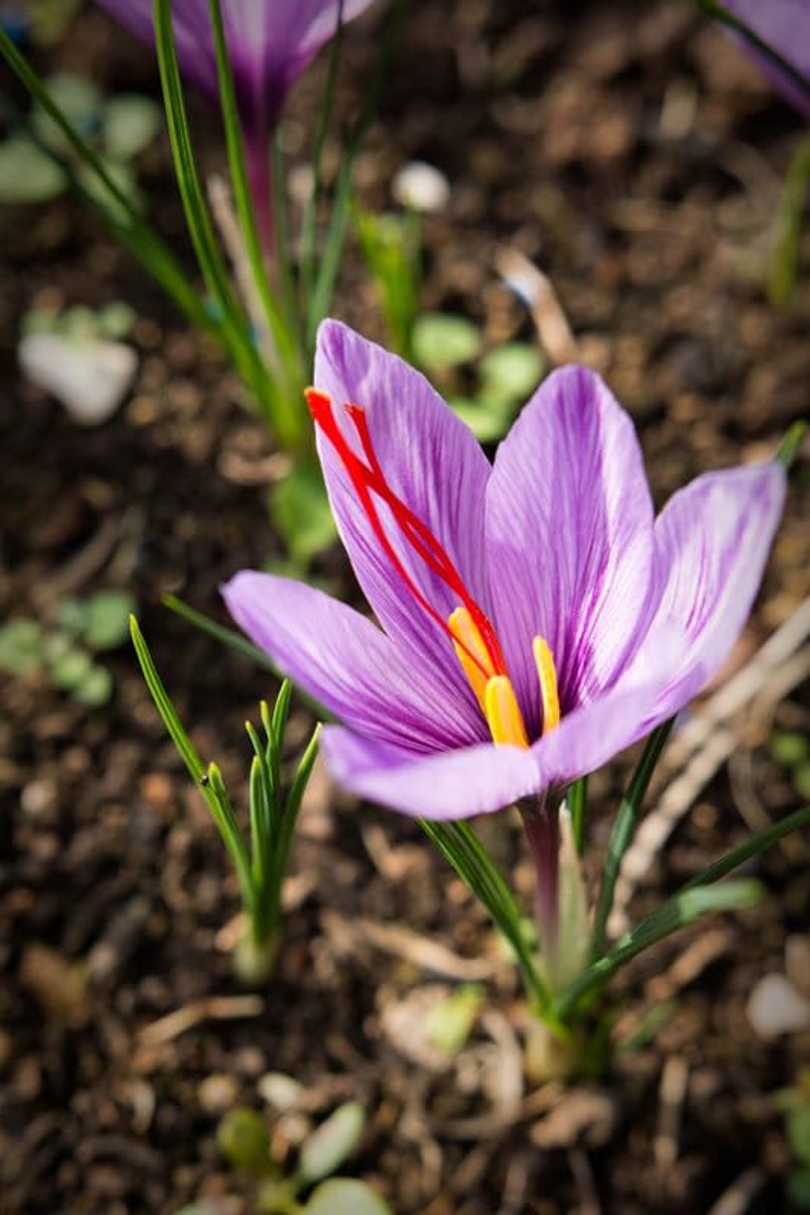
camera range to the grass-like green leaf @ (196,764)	178 mm
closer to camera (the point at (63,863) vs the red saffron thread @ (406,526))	The red saffron thread @ (406,526)
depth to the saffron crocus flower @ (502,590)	178 mm
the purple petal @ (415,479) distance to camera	173 mm
